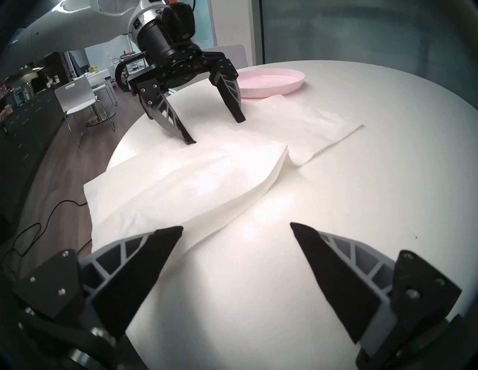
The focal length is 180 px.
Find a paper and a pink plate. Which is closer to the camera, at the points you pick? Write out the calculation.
Paper: at (198, 186), depth ≈ 16.4 cm
Pink plate: at (279, 77), depth ≈ 42.6 cm
Compare the depths: 16.4 < 42.6
Closer: paper
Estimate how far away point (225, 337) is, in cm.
8.1
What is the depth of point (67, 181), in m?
1.636
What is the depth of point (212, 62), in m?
0.248
